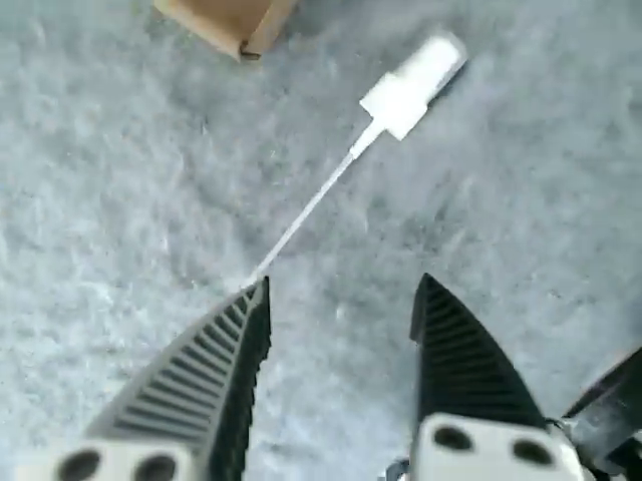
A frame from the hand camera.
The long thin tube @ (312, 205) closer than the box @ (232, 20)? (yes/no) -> no
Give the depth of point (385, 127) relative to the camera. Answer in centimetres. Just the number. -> 19.6
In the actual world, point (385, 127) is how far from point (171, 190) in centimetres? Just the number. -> 10.2
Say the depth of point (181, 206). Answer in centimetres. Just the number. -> 21.3
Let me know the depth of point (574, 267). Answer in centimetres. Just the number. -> 21.4
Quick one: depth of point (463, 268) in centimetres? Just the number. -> 21.5
